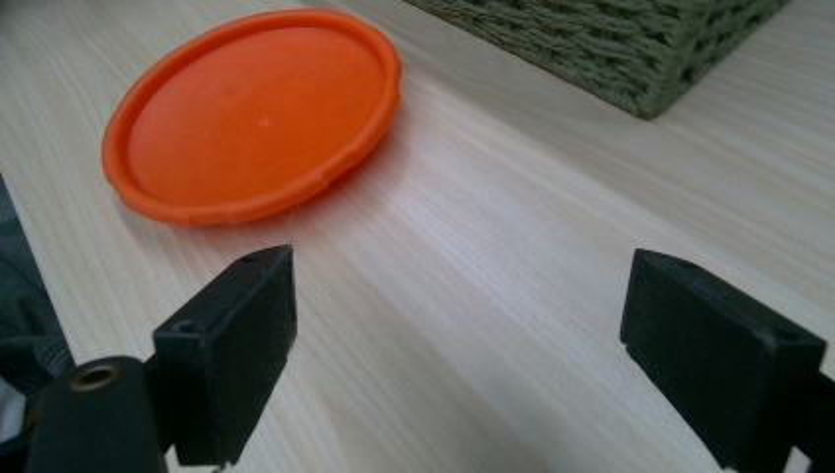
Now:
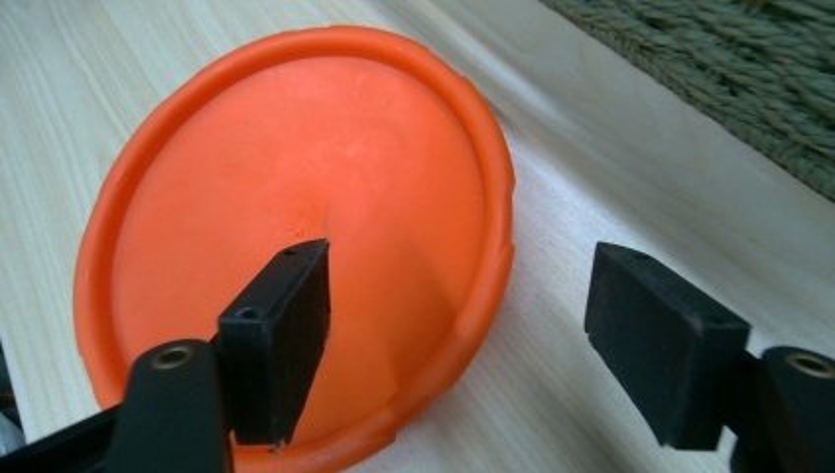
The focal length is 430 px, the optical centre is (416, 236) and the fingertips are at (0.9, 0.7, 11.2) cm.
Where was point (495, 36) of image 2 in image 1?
[394, 25]
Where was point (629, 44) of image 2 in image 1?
[469, 20]
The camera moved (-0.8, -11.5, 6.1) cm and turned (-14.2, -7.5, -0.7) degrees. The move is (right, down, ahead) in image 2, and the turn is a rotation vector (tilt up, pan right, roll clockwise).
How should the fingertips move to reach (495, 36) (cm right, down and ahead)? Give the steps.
Same point in image 1: (394, 25)
Lens distortion: small
With the camera's turn undone = (394, 25) rotated by (14.2, 7.5, 0.7) degrees = (456, -130)
Disparity in y = -130 − 36 = -166 px
Pixels from centre = -130 − 236 = -366 px
Depth = (focal length × move down − pixels from centre × move ahead) / disparity = (430 × (-11.5) − (-366) × 6.1) / (-166) = (-4945 − (-2232.6)) / (-166) = -2712.4 / (-166) = 16.3 cm
Right of the camera = (x − centre x) × depth / focal length = (495 − 416) × 16.3 / 430 = 3.0 cm
Down from the camera = (y − centre y) × depth / focal length = (36 − 236) × 16.3 / 430 = -7.6 cm
Offset = (right, down, depth) − fingertips = (3.0, -7.6, 16.3) − (0.9, 0.7, 11.2) = (2.1, -8.3, 5.1) cm
If I closed now, would that point be between the fingertips? no
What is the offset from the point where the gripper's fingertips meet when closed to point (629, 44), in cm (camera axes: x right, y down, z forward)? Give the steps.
Same point in image 1: (469, 20)
Lens distortion: small
With the camera's turn undone = (469, 20) rotated by (14.2, 7.5, 0.7) degrees = (547, -144)
Disparity in y = -144 − 44 = -188 px
Pixels from centre = -144 − 236 = -380 px
Depth = (focal length × move down − pixels from centre × move ahead) / disparity = (430 × (-11.5) − (-380) × 6.1) / (-188) = (-4945 − (-2318)) / (-188) = -2627 / (-188) = 14.0 cm
Right of the camera = (x − centre x) × depth / focal length = (629 − 416) × 14.0 / 430 = 6.9 cm
Down from the camera = (y − centre y) × depth / focal length = (44 − 236) × 14.0 / 430 = -6.3 cm
Offset = (right, down, depth) − fingertips = (6.9, -6.3, 14.0) − (0.9, 0.7, 11.2) = (6.0, -7.0, 2.8) cm
If I closed now, would that point be between the fingertips? no
